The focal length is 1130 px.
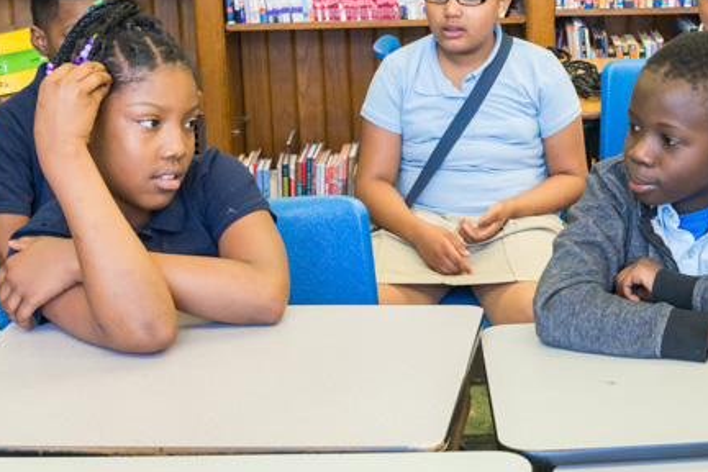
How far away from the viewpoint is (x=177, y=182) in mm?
1696

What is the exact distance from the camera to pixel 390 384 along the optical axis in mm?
1370

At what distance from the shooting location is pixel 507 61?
2.66m

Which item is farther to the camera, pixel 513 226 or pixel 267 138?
pixel 267 138

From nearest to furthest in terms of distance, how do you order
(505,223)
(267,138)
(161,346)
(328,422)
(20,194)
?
(328,422) → (161,346) → (20,194) → (505,223) → (267,138)

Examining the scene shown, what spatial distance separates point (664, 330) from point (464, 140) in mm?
1262

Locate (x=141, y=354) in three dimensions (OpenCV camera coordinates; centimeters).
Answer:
(-28, 16, 153)

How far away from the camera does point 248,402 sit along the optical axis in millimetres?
1339

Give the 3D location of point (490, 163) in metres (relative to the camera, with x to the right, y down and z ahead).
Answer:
(0.32, -0.17, 2.62)

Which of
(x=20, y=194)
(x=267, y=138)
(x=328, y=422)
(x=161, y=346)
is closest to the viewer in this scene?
(x=328, y=422)

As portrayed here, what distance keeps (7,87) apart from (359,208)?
2.29 meters

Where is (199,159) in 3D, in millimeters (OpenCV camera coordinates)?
(-255, -126, 1871)

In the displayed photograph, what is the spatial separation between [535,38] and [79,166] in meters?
2.52

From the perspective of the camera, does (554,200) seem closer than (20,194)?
No

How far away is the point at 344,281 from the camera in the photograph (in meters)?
1.95

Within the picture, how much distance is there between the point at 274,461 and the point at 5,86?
2963mm

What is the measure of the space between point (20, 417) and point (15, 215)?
0.84m

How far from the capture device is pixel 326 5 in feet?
12.8

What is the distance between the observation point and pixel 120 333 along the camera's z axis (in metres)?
1.51

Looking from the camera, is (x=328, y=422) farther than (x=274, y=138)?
No

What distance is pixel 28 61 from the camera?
12.6 feet

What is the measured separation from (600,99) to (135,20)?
1.53 meters

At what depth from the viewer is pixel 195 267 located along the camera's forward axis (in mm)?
1632
